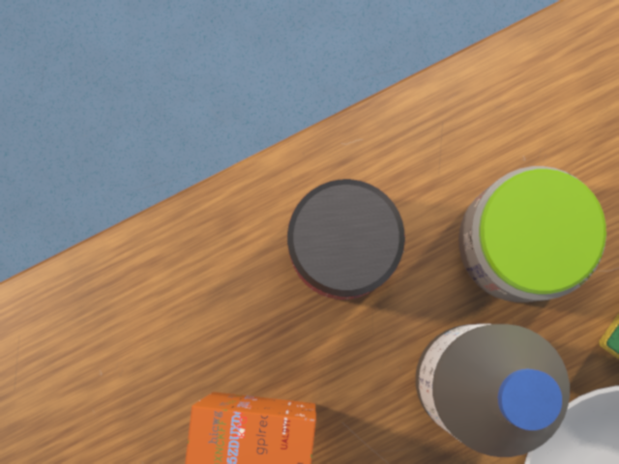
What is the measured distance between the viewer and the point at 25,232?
1.929 meters

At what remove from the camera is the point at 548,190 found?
0.966 metres

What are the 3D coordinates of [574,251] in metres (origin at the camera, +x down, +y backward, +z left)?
(0.012, -0.963, -0.164)

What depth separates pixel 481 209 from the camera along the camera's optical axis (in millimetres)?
982

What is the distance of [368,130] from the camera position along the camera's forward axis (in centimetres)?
108.5

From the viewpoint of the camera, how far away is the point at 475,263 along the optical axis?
3.295 ft

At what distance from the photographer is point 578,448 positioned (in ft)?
3.502

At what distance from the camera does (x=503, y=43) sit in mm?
1089

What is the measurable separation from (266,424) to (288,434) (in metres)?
0.014

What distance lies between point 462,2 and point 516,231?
3.363 ft

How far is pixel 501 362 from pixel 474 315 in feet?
0.767

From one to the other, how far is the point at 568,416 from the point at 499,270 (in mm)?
141

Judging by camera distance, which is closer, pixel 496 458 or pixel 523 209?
pixel 523 209

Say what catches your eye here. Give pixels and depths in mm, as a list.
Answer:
- bottle [493,388]: 814 mm

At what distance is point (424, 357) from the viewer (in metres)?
1.041

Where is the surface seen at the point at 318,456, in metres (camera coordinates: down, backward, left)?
(0.155, -1.072, -0.006)

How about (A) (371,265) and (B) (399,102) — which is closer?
(A) (371,265)

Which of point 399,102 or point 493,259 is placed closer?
point 493,259
